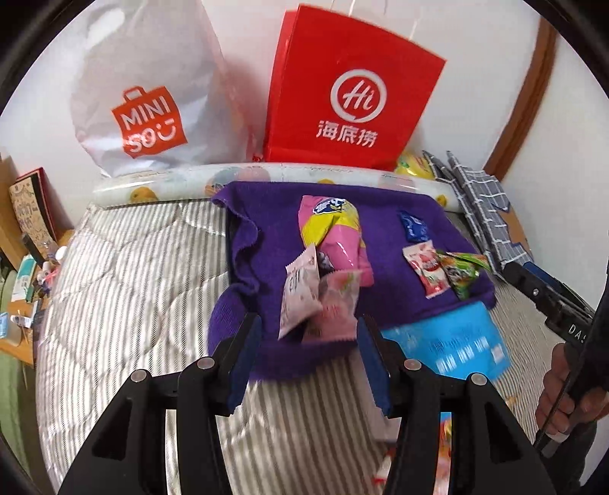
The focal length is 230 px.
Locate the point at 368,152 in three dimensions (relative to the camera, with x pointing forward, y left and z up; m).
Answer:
(0.346, -0.097, 0.174)

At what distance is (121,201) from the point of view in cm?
23.1

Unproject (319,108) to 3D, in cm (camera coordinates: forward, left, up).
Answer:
(27.9, -1.5, 21.1)

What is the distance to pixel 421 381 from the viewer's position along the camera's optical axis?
0.212 ft

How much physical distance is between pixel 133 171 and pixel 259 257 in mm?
218

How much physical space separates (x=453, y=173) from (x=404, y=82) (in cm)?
26.0

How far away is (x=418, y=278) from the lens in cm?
27.4

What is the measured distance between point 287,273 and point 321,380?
0.111m

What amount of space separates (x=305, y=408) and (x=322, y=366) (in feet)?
0.134

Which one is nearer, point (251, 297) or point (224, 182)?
point (251, 297)

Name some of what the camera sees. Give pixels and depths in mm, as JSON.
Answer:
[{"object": "blue box", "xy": [457, 343], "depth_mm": 160}, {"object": "green packet", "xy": [463, 272], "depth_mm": 242}, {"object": "purple cloth", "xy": [267, 244], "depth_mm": 258}, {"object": "pink-and-yellow packet", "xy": [335, 236], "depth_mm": 212}, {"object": "red-and-white packet", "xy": [428, 272], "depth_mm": 272}, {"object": "white shopping bag", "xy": [152, 88], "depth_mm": 160}]

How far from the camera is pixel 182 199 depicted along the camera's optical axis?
28.0 centimetres

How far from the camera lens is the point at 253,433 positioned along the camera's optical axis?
140mm

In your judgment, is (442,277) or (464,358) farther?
(442,277)

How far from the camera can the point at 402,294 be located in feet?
0.841

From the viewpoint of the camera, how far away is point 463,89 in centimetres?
36.2

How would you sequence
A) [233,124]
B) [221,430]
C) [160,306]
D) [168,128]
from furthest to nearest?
1. [233,124]
2. [168,128]
3. [160,306]
4. [221,430]

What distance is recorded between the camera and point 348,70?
234 mm
